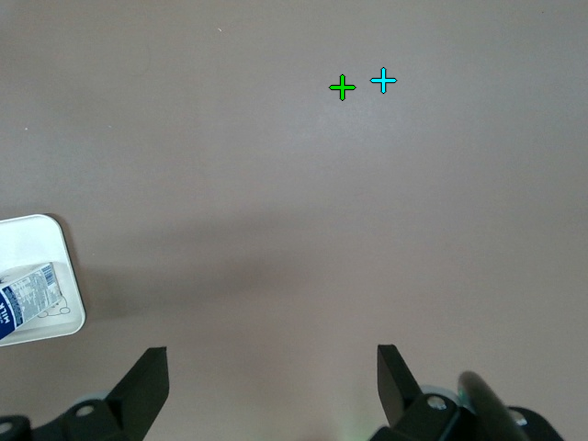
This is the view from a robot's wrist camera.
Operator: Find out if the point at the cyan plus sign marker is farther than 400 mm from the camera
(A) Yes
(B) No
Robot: A
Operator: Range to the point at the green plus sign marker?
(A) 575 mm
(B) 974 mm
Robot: A
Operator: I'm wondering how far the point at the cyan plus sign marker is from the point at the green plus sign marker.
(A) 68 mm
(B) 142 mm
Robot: A
